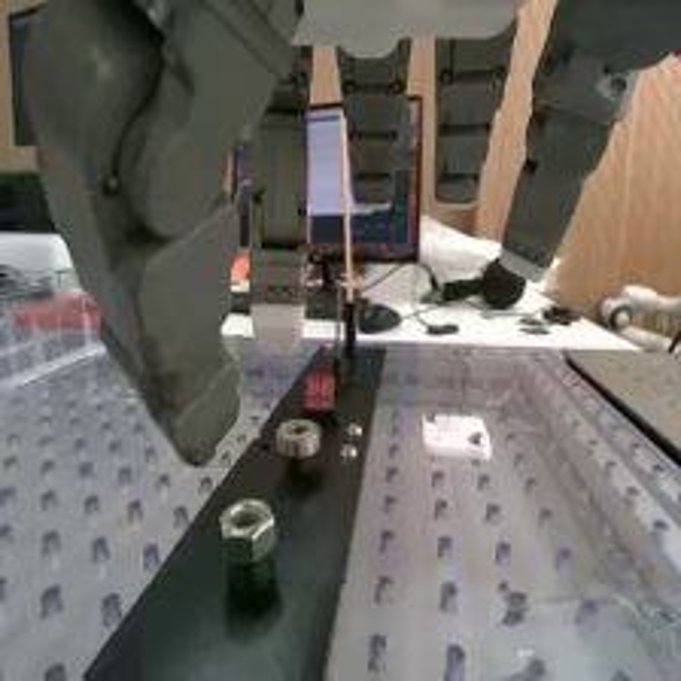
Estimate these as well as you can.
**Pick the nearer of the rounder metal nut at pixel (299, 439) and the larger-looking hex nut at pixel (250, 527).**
The larger-looking hex nut.

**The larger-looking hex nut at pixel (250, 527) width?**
1.8 centimetres.

